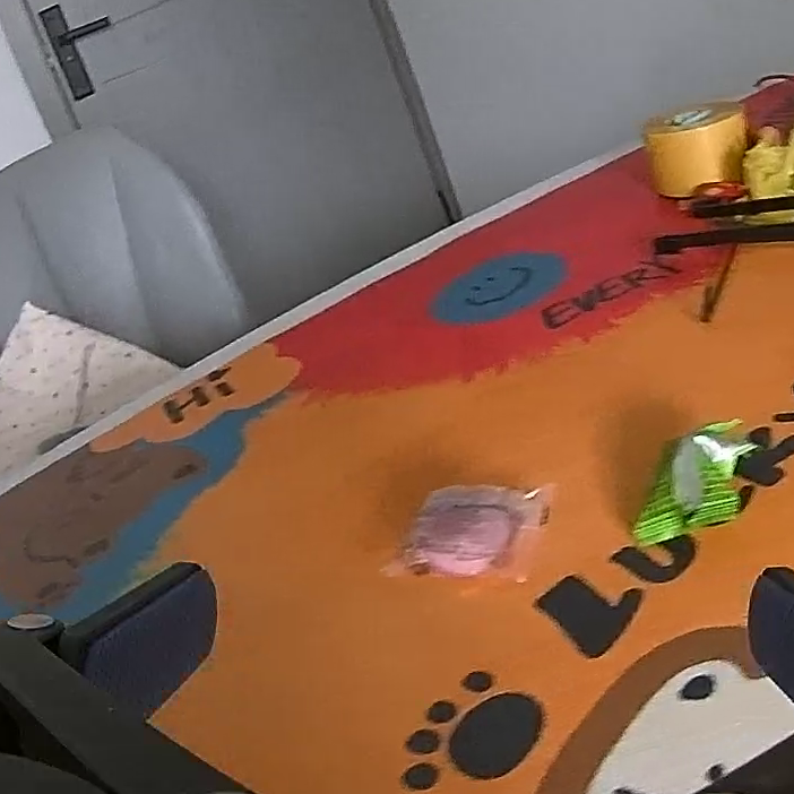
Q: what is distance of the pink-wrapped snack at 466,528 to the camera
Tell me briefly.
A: The pink-wrapped snack at 466,528 has a depth from the camera of 333 millimeters.
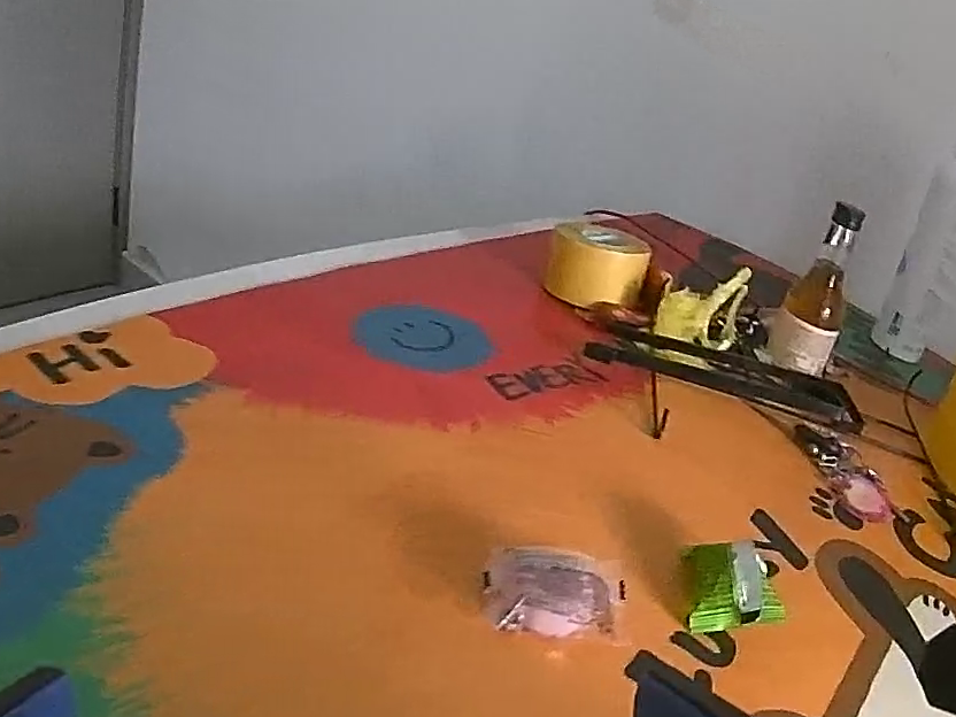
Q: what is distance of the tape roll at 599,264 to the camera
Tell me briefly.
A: The tape roll at 599,264 has a depth from the camera of 618 millimeters.
